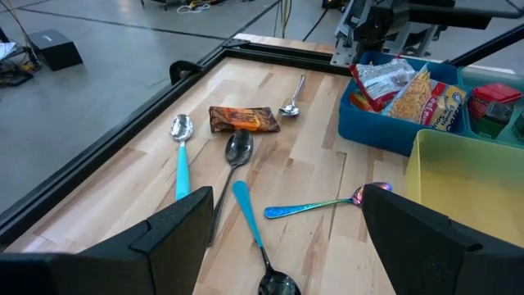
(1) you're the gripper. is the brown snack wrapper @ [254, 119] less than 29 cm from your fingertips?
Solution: no
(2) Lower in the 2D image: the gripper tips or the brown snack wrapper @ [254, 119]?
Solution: the gripper tips
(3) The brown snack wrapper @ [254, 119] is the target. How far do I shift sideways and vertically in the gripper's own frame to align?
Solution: left 3.0 cm and down 5.9 cm
